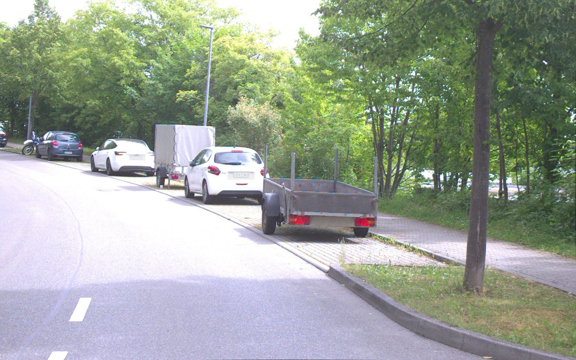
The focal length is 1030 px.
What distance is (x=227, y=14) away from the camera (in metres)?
54.1

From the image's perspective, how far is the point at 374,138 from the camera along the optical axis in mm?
31751

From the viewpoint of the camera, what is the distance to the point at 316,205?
666 inches

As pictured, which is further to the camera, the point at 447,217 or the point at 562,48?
the point at 447,217

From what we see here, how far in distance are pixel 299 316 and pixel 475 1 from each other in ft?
12.4

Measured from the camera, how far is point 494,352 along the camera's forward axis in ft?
25.3

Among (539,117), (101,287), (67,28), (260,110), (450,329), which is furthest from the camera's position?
(67,28)

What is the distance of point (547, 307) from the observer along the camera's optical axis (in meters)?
10.2

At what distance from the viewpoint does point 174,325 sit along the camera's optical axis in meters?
9.33

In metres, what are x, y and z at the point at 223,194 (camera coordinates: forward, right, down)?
(26.05, -1.58, 0.46)

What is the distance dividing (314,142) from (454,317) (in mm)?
25172

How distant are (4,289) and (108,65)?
141 ft

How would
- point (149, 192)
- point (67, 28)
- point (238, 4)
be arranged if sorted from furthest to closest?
point (67, 28)
point (238, 4)
point (149, 192)

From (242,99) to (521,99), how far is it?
2565 cm

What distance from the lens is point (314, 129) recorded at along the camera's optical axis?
3502 centimetres

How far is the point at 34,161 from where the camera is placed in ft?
163

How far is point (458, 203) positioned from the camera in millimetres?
23174

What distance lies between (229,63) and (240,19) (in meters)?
11.6

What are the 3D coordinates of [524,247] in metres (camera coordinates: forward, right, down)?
(16.56, 3.84, 1.14)

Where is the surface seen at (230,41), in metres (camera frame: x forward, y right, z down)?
(45.86, -2.46, -5.98)

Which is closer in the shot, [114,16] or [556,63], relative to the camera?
[556,63]

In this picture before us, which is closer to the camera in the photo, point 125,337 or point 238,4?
point 125,337

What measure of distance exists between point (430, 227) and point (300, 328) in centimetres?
1139
